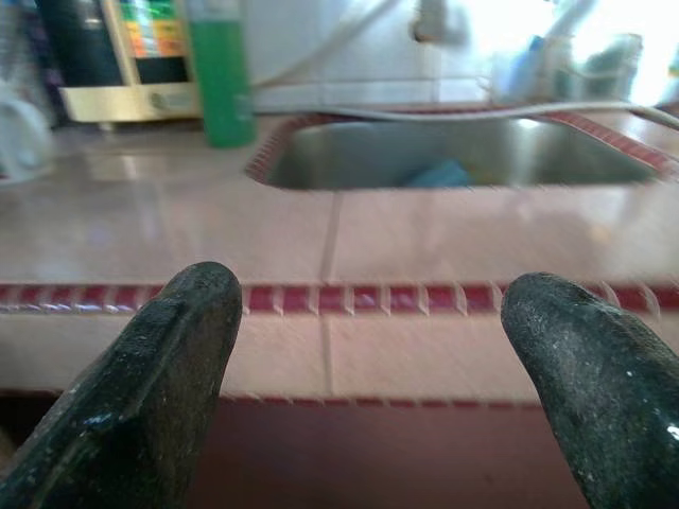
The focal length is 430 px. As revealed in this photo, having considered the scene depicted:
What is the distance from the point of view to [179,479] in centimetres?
6.9

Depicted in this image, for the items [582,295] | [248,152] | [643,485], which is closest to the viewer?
[643,485]

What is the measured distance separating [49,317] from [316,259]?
15.8 cm

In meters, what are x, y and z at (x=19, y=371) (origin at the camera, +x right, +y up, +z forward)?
(-0.204, -0.075, 0.269)

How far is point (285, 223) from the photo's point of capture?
31.7 centimetres

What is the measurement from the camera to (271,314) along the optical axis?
0.764 ft

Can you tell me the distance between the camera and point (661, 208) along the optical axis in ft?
1.033

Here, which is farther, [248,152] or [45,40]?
[45,40]

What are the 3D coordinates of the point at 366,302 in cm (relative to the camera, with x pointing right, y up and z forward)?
(1.3, -2.7, 23.1)

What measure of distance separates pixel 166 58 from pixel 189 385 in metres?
0.567

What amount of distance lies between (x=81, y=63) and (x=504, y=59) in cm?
58.3

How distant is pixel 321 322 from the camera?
0.232m

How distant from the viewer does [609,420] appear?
0.067 m

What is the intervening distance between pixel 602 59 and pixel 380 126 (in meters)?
0.312

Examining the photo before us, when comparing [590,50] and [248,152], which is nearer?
[248,152]

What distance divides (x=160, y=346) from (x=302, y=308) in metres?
0.167

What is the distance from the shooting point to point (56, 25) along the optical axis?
526mm

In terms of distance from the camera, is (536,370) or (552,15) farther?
(552,15)

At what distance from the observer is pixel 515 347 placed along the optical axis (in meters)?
0.100

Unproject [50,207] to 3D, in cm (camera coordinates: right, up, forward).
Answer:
(-25.1, 3.9, 36.6)

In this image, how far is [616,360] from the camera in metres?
0.067

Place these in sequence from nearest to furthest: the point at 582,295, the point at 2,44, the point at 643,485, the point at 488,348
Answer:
the point at 643,485
the point at 582,295
the point at 488,348
the point at 2,44

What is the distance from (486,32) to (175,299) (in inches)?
28.71
